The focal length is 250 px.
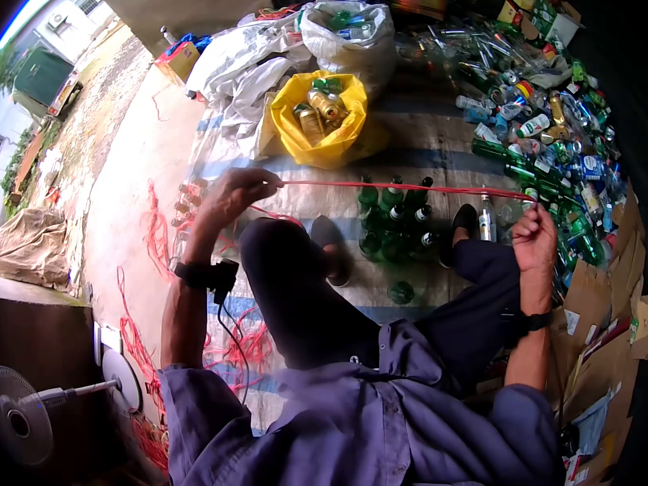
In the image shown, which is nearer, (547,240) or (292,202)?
(547,240)

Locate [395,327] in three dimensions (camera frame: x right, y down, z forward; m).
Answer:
(0.142, 0.168, 0.461)

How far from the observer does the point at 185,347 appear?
292mm

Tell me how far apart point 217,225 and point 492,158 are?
3.595 feet

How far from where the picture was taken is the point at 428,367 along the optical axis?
1.257 feet

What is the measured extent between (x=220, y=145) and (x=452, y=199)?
1.076 metres

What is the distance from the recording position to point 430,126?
0.914m

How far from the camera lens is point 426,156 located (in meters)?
0.902

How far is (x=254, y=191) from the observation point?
0.352 meters

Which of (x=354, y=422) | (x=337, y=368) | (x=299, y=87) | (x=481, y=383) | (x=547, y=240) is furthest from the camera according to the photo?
(x=299, y=87)

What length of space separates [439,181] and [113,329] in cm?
182.7

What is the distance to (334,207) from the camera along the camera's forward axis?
0.920 metres

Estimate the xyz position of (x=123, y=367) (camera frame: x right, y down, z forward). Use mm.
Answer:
(-1122, 696, 924)

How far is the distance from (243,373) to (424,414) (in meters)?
0.780

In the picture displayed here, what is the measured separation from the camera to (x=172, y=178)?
1112mm

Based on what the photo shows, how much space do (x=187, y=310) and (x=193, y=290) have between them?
0.099ft

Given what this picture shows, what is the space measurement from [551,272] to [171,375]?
57.0 cm

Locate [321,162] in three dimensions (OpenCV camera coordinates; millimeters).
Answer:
(-7, -264, 791)

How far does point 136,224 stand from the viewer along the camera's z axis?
1107 mm

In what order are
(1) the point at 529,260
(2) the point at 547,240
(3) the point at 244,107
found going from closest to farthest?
(2) the point at 547,240 < (1) the point at 529,260 < (3) the point at 244,107

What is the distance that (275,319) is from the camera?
17.49 inches

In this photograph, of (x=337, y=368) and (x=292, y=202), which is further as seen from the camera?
(x=292, y=202)
